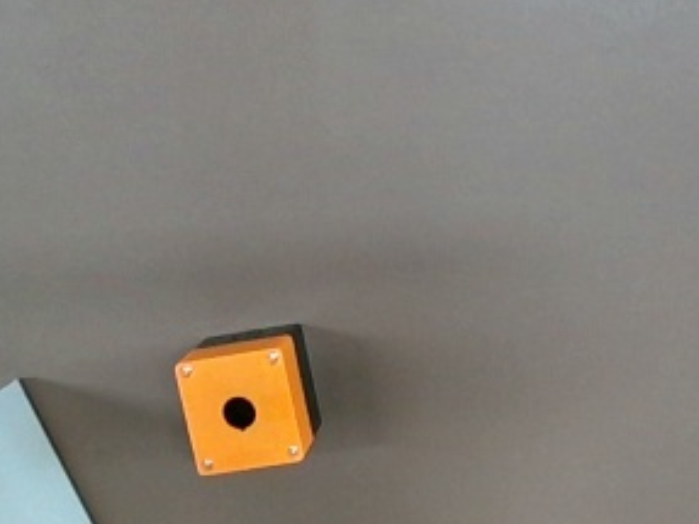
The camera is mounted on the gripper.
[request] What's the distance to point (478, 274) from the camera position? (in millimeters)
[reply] 645
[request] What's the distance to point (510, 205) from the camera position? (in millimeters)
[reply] 632
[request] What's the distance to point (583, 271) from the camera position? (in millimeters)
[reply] 632
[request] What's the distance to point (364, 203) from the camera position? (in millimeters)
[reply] 648
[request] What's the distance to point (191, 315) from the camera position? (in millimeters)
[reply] 684
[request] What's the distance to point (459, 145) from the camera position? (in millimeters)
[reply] 629
